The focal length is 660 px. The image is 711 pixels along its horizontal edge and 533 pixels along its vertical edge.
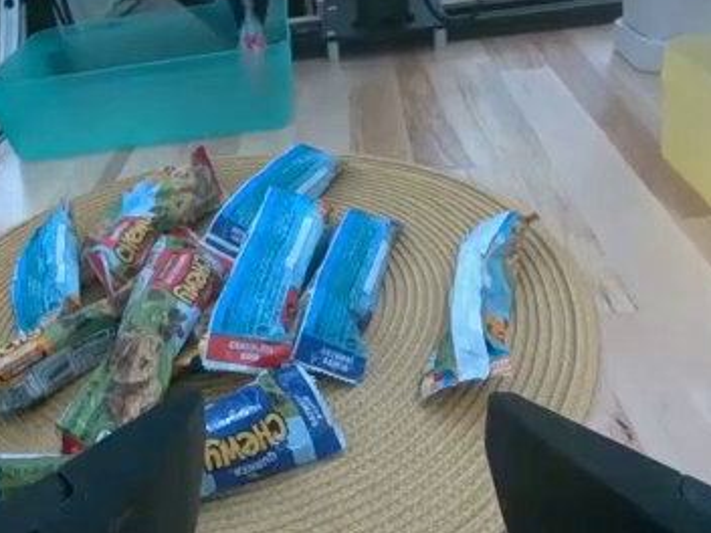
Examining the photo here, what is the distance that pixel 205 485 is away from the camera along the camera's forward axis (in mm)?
220

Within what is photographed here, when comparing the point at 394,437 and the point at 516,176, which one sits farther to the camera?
the point at 516,176

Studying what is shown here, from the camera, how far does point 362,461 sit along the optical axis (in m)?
0.241

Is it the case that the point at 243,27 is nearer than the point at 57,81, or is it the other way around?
the point at 57,81

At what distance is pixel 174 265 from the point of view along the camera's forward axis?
0.975 feet

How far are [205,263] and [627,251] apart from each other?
0.701 feet

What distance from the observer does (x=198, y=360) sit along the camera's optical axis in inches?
10.86

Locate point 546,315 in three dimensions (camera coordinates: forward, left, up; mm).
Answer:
(306, -85, -23)

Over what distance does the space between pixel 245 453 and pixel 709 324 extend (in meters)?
0.209

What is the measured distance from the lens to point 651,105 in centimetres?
51.2

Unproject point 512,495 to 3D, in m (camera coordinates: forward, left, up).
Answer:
(0.098, -0.023, -0.034)

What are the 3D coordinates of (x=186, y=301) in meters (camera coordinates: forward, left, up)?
(0.282, 0.074, -0.016)

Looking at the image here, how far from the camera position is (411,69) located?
0.627 metres

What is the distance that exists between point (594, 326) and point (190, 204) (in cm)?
21.9

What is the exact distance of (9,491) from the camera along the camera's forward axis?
203 mm

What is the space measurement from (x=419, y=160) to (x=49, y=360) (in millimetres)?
280

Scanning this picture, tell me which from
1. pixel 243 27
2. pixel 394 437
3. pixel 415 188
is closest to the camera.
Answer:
pixel 394 437

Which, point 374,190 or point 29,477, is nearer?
point 29,477

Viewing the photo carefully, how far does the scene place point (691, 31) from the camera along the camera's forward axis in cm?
54.3

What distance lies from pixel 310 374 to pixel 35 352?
0.397ft

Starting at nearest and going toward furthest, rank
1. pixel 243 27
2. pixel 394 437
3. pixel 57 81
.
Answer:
1. pixel 394 437
2. pixel 57 81
3. pixel 243 27

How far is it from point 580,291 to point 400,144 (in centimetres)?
20.7

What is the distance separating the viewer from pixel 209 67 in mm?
507
